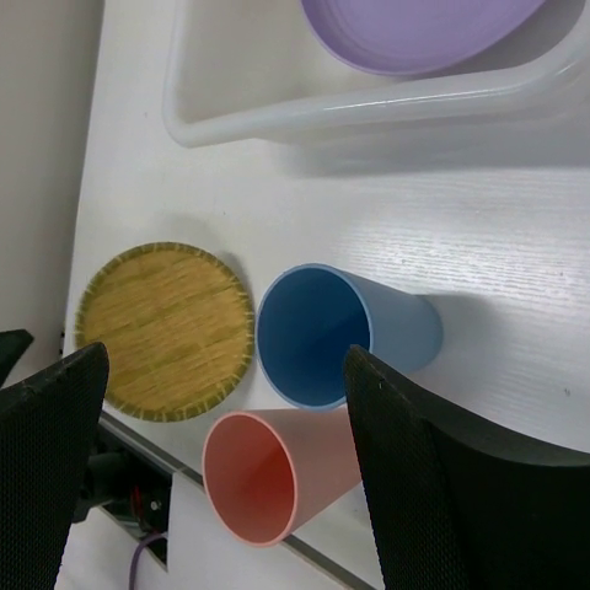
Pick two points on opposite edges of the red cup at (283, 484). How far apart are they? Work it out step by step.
Real size ≈ 7.4 cm
Opposite edges: (268, 411), (293, 531)
Size in pixels = √((293 − 268)² + (531 − 411)²) = 123 px
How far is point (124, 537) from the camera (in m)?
0.635
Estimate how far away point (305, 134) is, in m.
0.425
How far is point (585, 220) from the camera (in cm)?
29.8
